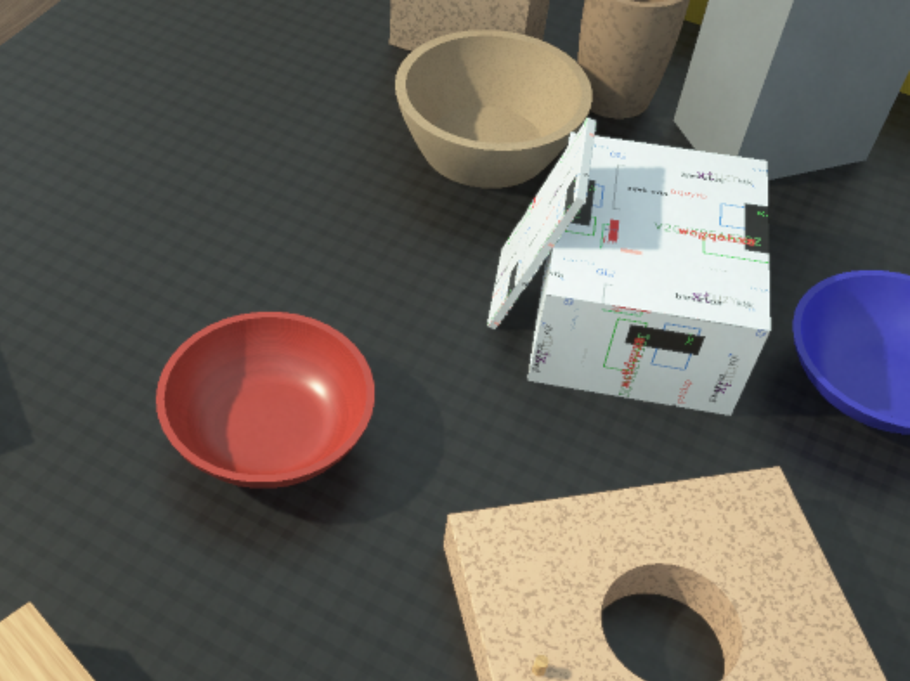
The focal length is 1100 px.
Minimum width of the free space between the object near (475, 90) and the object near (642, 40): 1 centimetre
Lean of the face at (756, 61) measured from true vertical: 0°
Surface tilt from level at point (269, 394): 0°
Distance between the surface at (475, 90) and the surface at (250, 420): 23 centimetres
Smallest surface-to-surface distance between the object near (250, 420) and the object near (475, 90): 12 centimetres
